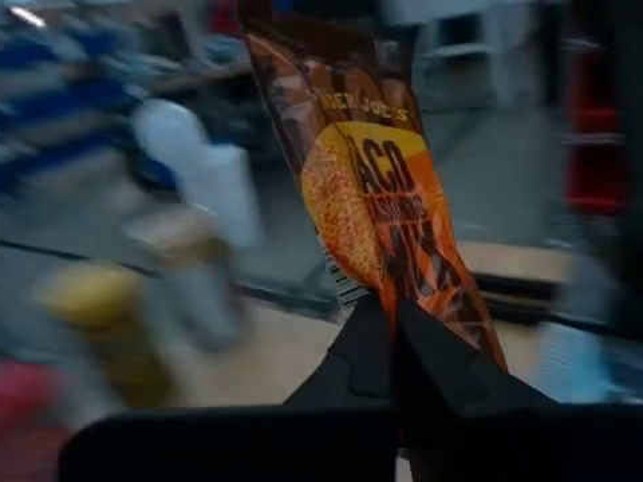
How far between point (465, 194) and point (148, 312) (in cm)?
268.1

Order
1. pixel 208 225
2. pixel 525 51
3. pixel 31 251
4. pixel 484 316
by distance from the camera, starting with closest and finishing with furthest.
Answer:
1. pixel 484 316
2. pixel 208 225
3. pixel 31 251
4. pixel 525 51

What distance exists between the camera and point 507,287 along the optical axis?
1.811 ft

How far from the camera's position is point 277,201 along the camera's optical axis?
3353 millimetres

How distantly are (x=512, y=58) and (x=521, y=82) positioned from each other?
0.980 feet

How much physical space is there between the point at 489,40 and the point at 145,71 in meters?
3.348

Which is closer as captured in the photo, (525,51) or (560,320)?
(560,320)

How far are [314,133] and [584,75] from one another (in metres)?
1.771

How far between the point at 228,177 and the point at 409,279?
8.104 feet

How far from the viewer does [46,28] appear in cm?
427.2

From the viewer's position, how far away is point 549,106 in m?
3.945

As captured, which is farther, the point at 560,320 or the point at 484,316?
the point at 560,320

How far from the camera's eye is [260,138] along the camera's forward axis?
12.384 feet

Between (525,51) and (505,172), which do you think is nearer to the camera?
(505,172)

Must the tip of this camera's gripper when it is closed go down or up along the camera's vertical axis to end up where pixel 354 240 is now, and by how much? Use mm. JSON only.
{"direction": "up", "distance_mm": 20}

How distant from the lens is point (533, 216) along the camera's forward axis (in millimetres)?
2302

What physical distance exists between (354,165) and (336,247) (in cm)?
2.3

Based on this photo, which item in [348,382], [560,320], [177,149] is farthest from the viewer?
[177,149]

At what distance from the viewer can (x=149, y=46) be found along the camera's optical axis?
14.833 ft

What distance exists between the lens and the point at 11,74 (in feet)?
13.805

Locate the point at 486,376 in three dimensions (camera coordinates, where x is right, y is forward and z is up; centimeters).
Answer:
(2.5, 6.4, -2.1)

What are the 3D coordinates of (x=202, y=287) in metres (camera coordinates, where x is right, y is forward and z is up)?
(-0.088, 0.332, -0.035)

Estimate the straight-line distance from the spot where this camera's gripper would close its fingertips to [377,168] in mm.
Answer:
44

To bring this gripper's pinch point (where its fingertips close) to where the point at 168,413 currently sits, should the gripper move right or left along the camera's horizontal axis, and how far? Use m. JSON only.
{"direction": "left", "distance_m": 0.033}

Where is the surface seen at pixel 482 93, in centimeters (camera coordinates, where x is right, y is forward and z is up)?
(177.6, 464.0, 163.2)

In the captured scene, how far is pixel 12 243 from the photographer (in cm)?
387.5

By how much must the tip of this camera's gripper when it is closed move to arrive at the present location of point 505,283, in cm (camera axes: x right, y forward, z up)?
(22.5, 45.0, -3.6)
